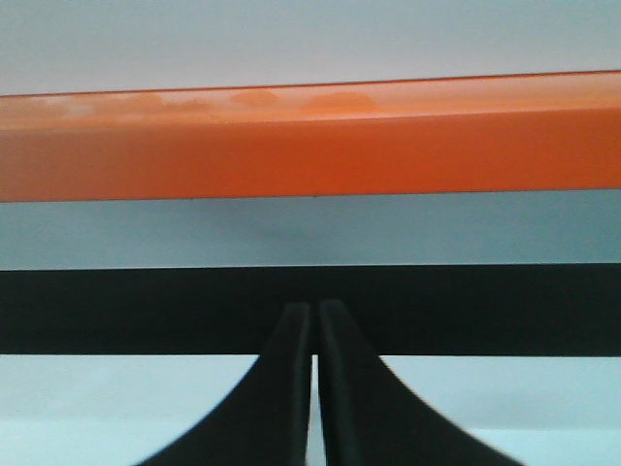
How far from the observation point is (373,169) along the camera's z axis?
122 mm

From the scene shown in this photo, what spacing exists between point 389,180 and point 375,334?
0.317 ft

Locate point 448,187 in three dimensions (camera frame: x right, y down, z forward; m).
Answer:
(0.036, -0.008, 0.123)

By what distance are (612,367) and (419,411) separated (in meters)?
0.146

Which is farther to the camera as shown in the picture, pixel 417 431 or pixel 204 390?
pixel 204 390

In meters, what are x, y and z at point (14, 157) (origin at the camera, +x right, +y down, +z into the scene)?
(-0.077, -0.016, 0.126)

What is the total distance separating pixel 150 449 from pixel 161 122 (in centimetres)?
11.1

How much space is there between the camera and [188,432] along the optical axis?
0.067 meters

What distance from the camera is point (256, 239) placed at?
187 millimetres

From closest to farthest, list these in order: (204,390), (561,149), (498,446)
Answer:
1. (561,149)
2. (498,446)
3. (204,390)

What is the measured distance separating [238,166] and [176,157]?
16mm

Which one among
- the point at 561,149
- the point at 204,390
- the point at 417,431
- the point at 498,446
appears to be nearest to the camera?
the point at 417,431

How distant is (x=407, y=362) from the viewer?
190mm

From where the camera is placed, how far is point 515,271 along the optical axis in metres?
0.187

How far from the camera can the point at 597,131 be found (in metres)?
0.113

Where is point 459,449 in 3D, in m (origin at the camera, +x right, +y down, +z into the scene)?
(0.019, 0.029, 0.060)

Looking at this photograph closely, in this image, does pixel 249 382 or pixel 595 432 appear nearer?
pixel 249 382

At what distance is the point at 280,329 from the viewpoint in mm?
100

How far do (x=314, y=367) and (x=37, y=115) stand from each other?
9.8cm

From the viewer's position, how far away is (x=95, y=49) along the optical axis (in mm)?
133

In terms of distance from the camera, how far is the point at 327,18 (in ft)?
0.409

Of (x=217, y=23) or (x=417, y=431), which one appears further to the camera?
(x=217, y=23)

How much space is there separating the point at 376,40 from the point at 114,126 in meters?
0.071
